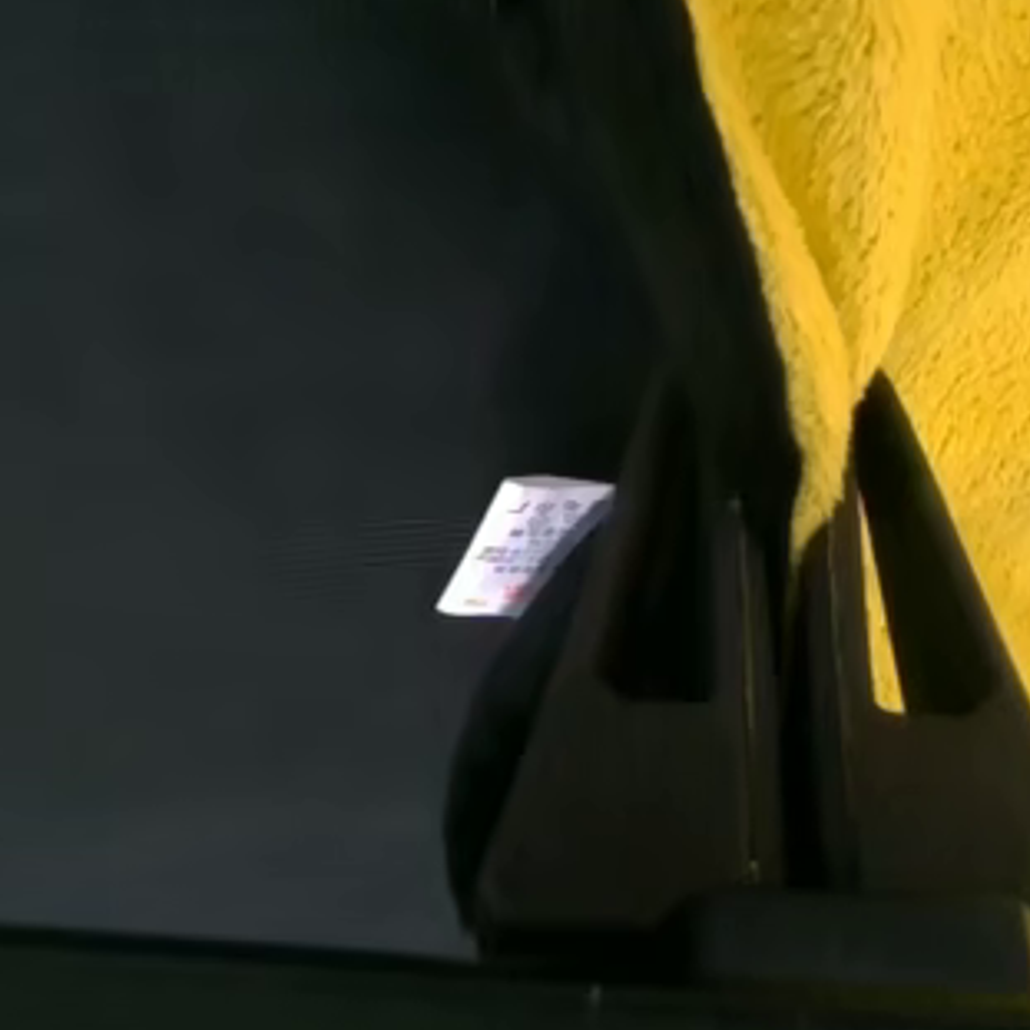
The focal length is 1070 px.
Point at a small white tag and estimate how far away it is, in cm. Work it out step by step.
Location: (544, 511)
Edge pixels: (487, 615), (563, 479)
Span in pixels = sqrt((563 - 487)**2 + (615 - 479)**2) = 156 px
Real span ~ 2.1 cm
Depth = focal length * real span / span in pixels = 1070 * 2.1 / 156 = 14.4 cm
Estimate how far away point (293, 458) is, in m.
0.132
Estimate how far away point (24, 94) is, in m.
0.112
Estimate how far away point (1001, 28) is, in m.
0.119
